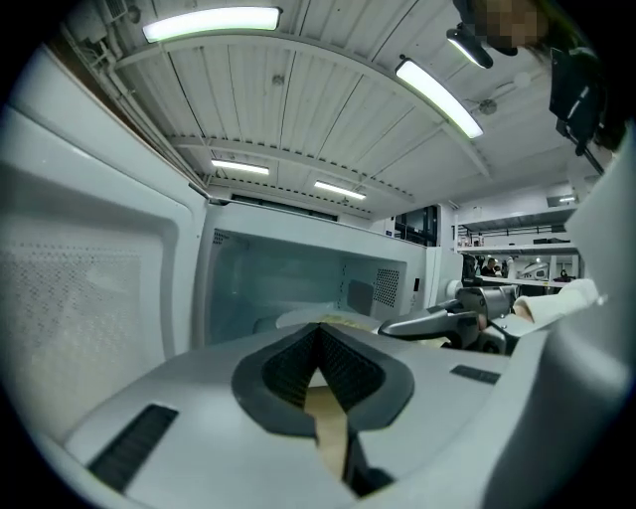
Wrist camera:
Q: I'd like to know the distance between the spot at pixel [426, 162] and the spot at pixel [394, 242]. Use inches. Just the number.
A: 116.9
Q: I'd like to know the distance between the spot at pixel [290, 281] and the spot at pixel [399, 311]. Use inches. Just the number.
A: 12.4
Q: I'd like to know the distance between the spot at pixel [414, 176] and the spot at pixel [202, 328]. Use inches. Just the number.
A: 139.7
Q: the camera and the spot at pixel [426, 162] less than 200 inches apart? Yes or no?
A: yes
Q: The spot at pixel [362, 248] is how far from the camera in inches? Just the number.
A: 8.0
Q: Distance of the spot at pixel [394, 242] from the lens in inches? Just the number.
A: 8.6
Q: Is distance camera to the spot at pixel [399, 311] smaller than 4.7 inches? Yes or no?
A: no
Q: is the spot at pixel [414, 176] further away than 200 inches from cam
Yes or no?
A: no
